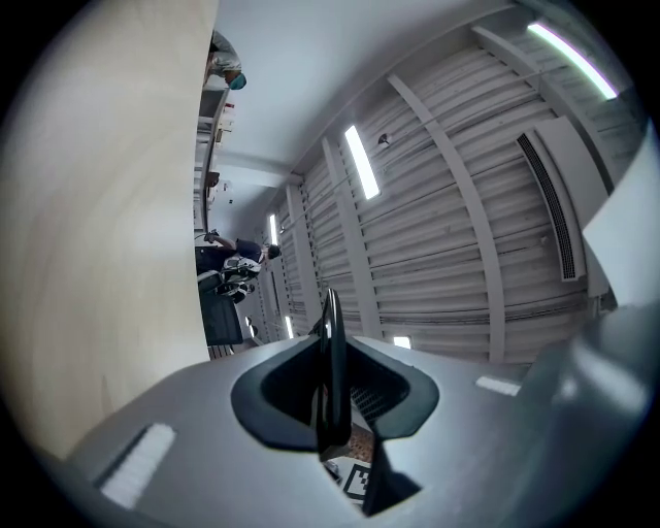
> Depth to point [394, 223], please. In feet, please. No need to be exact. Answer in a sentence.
The depth of point [394, 223] is 7 feet.
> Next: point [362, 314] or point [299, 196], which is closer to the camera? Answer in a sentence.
Of point [362, 314] and point [299, 196], the shallower in depth is point [362, 314].
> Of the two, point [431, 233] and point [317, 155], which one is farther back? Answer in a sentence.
Of point [431, 233] and point [317, 155], the one with the larger depth is point [317, 155].
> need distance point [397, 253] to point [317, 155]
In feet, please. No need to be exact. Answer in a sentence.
The straight-line distance between point [397, 253] and point [317, 155] is 10 feet.
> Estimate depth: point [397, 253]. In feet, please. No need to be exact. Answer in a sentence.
The z-distance from the camera to point [397, 253] is 7 feet.
